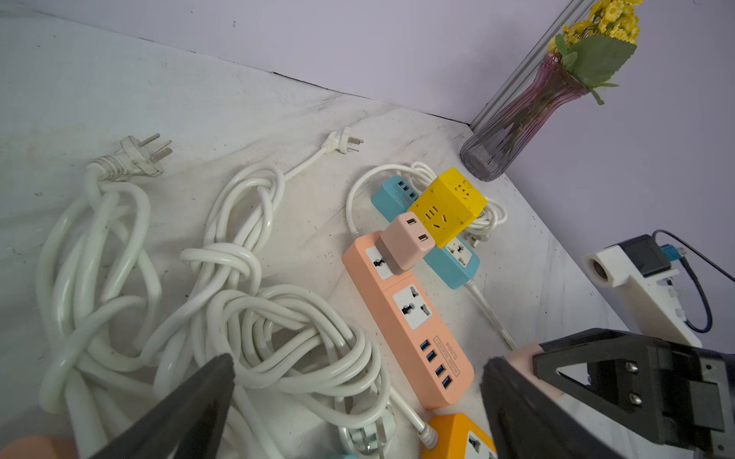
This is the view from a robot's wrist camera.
Operator: Facing the camera, which way do I nudge the yellow cube socket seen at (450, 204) so it gets nearer the plug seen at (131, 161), my right or left?
Robot: right
Operator: Splitting the image with a vertical line between the yellow cube socket and the plug, is the plug in the left or right part?
Robot: left
